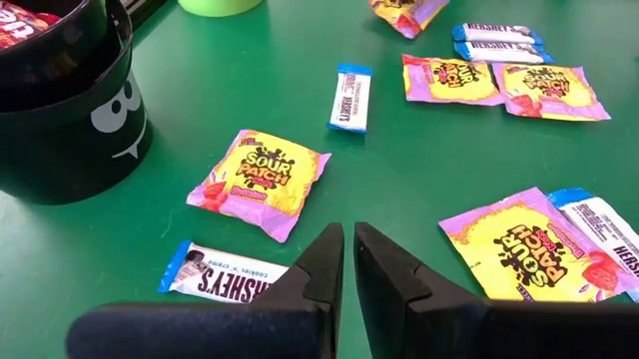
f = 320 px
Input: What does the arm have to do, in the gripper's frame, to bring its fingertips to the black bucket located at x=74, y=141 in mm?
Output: left by 158 millimetres, up by 13 millimetres and forward by 91 millimetres
